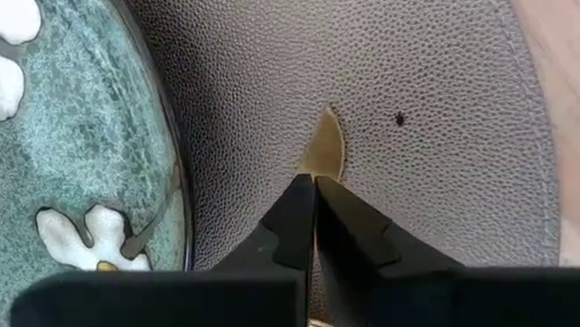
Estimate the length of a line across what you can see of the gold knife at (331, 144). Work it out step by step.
Physical size ≈ 1.1 cm
Edge pixels: (311, 138), (345, 148)
Apparent size = √((345 - 311)² + (148 - 138)²) = 35 px
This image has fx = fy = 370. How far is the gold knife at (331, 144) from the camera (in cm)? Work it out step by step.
Depth = focal length · physical size / apparent size = 370 · 1.1 / 35 = 11.6 cm
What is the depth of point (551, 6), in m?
0.09
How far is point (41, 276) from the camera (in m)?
0.17
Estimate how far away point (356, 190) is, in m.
0.12
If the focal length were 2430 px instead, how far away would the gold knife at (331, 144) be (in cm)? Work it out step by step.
Depth = focal length · physical size / apparent size = 2430 · 1.1 / 35 = 76.4 cm
